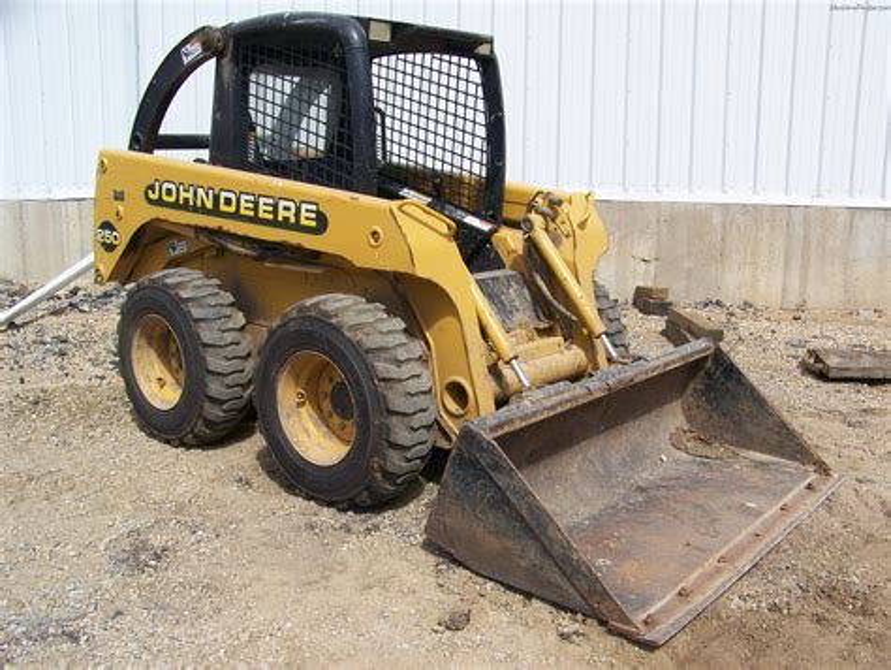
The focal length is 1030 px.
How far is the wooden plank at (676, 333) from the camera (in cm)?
746.1
